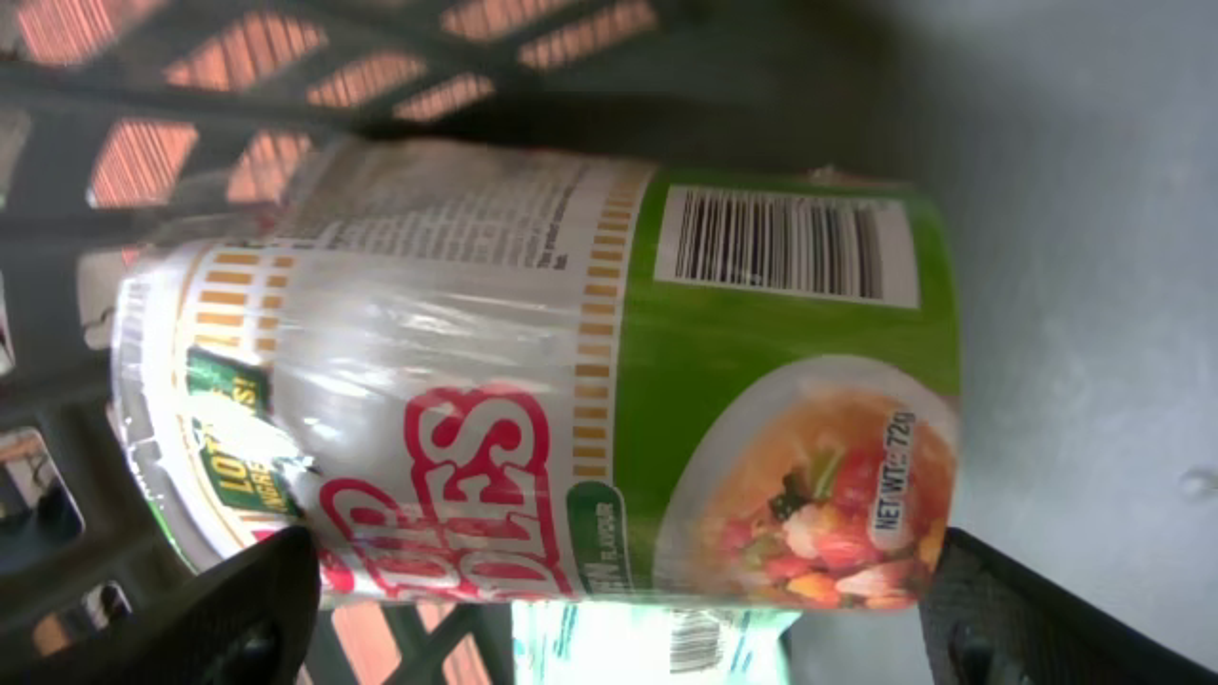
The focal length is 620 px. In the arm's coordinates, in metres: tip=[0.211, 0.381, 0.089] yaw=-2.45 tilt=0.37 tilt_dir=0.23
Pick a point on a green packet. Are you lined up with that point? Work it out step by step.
Green packet: at (590, 640)
Where the gripper would land: (604, 563)
Gap right in the picture ≈ -0.016 m
Gap up in the picture ≈ -0.049 m
Picture right, in the arm's axes = (cos(yaw), sin(yaw)) = (cos(-2.45), sin(-2.45)) = (-0.770, -0.638)
Picture up, in the arm's axes = (-sin(yaw), cos(yaw)) = (0.638, -0.770)
Move = gap right × picture right + gap up × picture up = -0.016 × (-0.770, -0.638) + (-0.049) × (0.638, -0.770) = (-0.019, 0.048) m
New position = tip + move = (0.211, 0.381) + (-0.019, 0.048) = (0.192, 0.429) m
Distance to move = √((-0.019)² + 0.048²) = 0.052 m
Lined up (within 0.02 m)? 0.052 ≥ 0.02, so no
